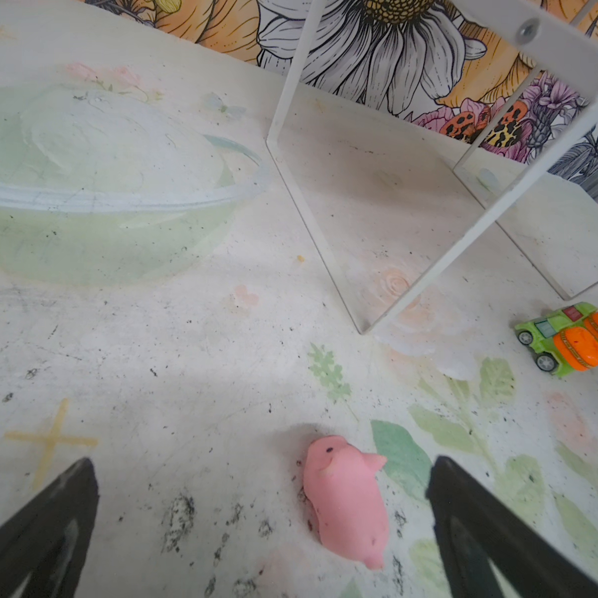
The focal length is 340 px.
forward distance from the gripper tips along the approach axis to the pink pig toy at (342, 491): 0.028 m.
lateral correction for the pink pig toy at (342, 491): Right.
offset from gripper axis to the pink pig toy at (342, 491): Right: 0.033 m / down: 0.046 m.
